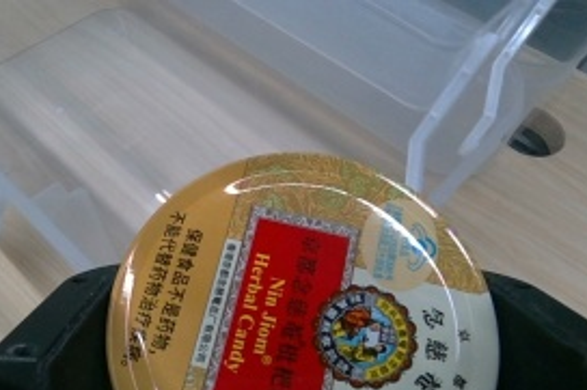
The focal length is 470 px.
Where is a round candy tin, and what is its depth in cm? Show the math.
Pixel: (305, 328)
Endpoints: (108, 333), (495, 333)
Size in pixels = 495 - 108 = 387 px
True size ≈ 5.9 cm
Depth = focal length × true size / size in pixels = 470 × 5.9 / 387 = 7.2 cm
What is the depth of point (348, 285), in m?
0.072
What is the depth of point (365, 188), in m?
0.077
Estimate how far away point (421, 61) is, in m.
0.342
